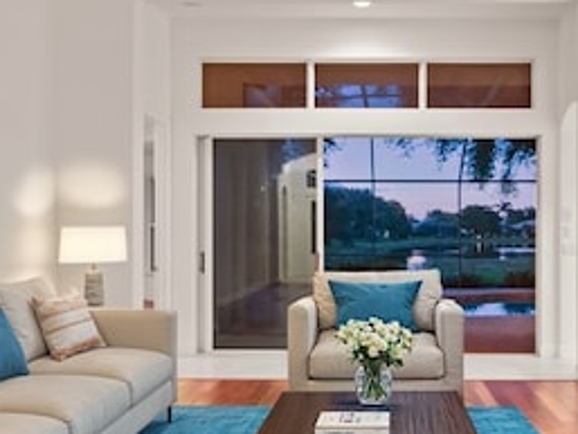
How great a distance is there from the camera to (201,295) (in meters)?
7.67

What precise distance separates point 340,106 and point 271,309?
1.92 metres

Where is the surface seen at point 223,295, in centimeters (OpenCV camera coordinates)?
(-56, 69, 775)

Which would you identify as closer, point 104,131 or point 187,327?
point 104,131

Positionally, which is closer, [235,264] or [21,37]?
[21,37]

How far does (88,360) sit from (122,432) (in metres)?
0.50

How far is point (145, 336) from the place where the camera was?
5176 mm

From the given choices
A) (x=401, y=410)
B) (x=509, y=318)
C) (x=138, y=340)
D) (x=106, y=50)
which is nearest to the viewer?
(x=401, y=410)

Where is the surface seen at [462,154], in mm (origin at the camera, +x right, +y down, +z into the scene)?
(1563, -568, 7516)

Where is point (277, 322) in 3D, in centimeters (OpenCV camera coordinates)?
(-8, 94, 777)

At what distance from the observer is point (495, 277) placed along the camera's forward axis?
7.59 m

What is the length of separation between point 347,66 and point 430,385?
11.4 feet

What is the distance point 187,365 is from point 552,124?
3687 mm

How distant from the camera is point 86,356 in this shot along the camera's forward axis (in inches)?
188

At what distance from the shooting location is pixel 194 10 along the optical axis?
686 cm

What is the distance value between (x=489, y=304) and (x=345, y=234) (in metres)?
1.45

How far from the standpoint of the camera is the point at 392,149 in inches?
298

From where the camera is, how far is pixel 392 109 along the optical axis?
7.43 m

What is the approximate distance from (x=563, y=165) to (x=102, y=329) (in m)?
4.07

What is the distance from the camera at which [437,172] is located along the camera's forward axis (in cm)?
758

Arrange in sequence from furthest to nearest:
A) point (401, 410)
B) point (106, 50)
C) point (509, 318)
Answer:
1. point (509, 318)
2. point (106, 50)
3. point (401, 410)

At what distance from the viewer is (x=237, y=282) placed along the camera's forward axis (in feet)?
25.4
